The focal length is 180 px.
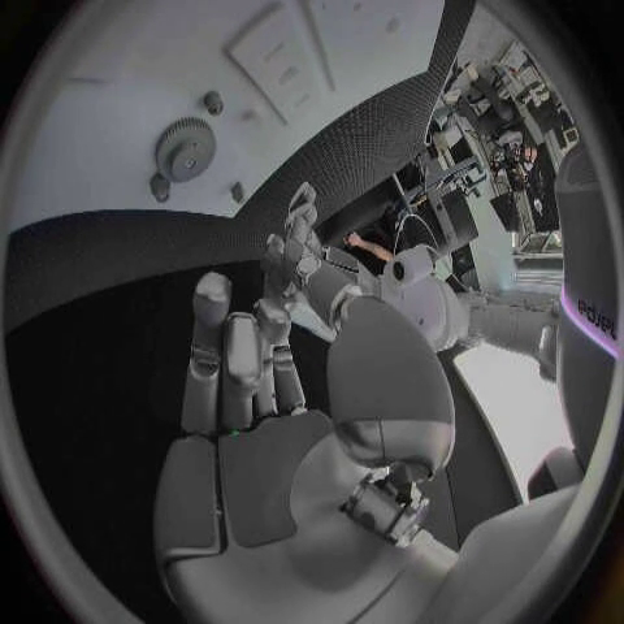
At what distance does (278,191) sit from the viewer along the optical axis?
0.312 meters

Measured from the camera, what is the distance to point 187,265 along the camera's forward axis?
0.336 m

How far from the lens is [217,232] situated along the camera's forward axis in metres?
0.308

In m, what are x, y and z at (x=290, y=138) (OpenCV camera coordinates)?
(-0.023, -0.191, 0.197)

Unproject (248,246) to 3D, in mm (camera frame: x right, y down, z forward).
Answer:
(-166, -148, 470)

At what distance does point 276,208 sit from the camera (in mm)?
368

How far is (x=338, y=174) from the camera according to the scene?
369 millimetres

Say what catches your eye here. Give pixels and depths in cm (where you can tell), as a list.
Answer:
- small grey gear (185, 147): 10.7 cm
- board (104, 92)

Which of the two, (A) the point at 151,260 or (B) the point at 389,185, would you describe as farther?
(B) the point at 389,185

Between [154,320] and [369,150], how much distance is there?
2.604 ft

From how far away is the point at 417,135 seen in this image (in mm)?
312

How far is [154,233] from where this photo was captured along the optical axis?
187mm

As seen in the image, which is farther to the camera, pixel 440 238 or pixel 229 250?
pixel 440 238

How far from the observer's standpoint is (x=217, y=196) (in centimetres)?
21.8

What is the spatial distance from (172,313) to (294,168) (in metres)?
0.633

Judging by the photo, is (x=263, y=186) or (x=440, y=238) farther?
(x=440, y=238)

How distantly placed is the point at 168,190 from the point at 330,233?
124.9 centimetres

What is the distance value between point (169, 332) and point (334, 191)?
0.698 m
